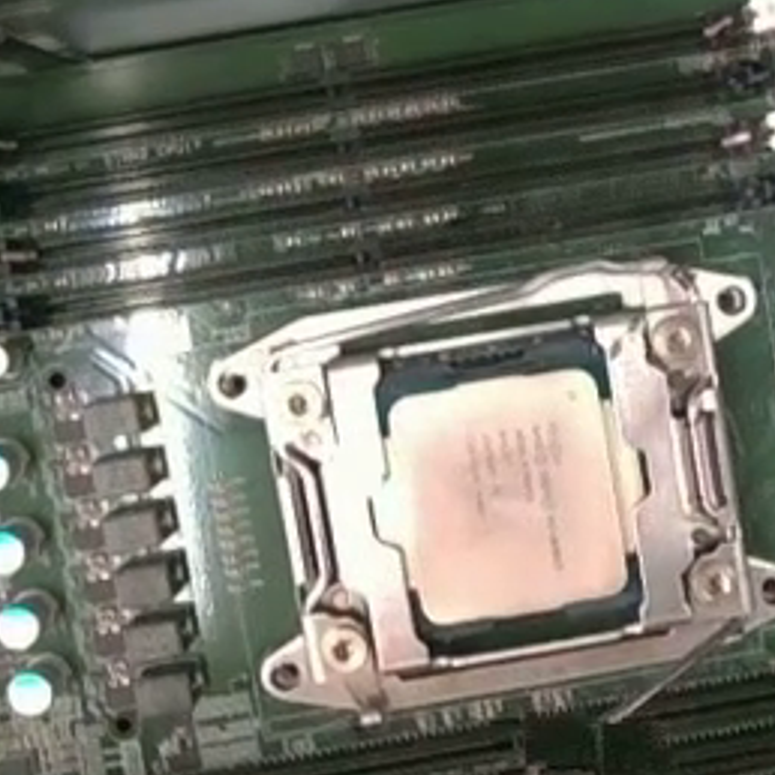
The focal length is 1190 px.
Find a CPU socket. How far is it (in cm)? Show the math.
Position in the image: (503, 461)
Opposite edges: (286, 528), (724, 448)
Span in pixels = √((724 − 286)² + (528 − 448)²) = 445 px
Real span ≈ 8.2 cm
Distance from the camera = focal length × real span ÷ span in pixels = 1190 × 8.2 ÷ 445 = 21.9 cm
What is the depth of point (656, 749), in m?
0.14
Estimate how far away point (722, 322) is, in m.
0.23
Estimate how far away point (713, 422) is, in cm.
22.2
